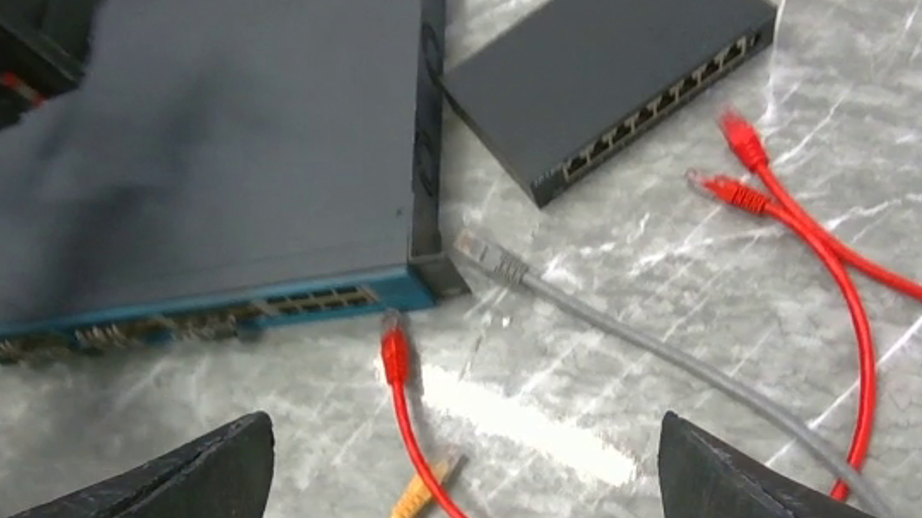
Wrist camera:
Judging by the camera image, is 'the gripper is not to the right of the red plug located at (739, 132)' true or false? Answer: True.
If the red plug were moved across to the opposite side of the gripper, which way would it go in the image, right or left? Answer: Left.
